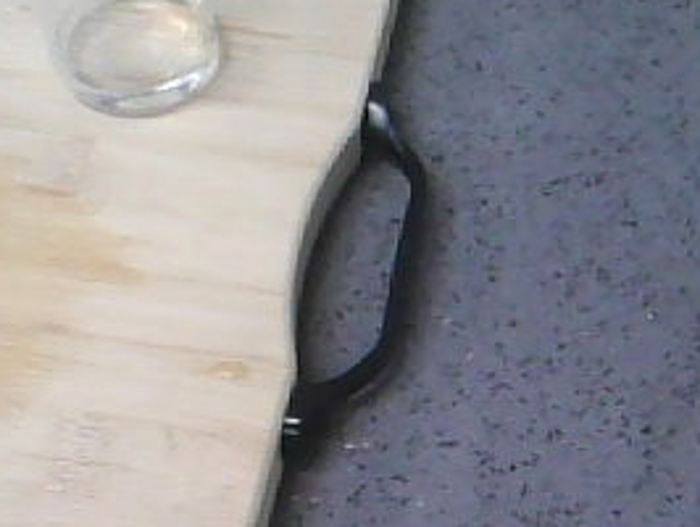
<question>Tell me the distance from the viewpoint to the black handle at (x=367, y=283). No need to be exact.</question>
<answer>The range from the camera to the black handle at (x=367, y=283) is 326 mm.</answer>
<question>If I'm looking through this camera, how far away is point (x=475, y=19)? No need to be exact.</question>
<answer>From the lens, point (x=475, y=19) is about 384 mm away.</answer>
<question>Estimate the camera's range to point (x=180, y=364). No need to be exact.</question>
<answer>In camera coordinates, point (x=180, y=364) has a depth of 292 mm.</answer>
<question>Measure the straight-line distance from point (x=475, y=227) to the black handle at (x=367, y=283). No need to be exact.</question>
<answer>The straight-line distance between point (x=475, y=227) and the black handle at (x=367, y=283) is 33 mm.</answer>
<question>From this vantage point, how far off is point (x=117, y=486)? No need to be exact.</question>
<answer>The image puts point (x=117, y=486) at a depth of 273 mm.</answer>
<question>I'd like to know how much farther point (x=475, y=227) is than point (x=593, y=507) from where the camera is. No need to be exact.</question>
<answer>From the viewpoint, point (x=475, y=227) is farther than point (x=593, y=507) by approximately 49 mm.</answer>
<question>Now find how far point (x=75, y=378) is from point (x=180, y=364). No need to be exact.</question>
<answer>Straight-line distance, point (x=180, y=364) to point (x=75, y=378): 24 mm.</answer>
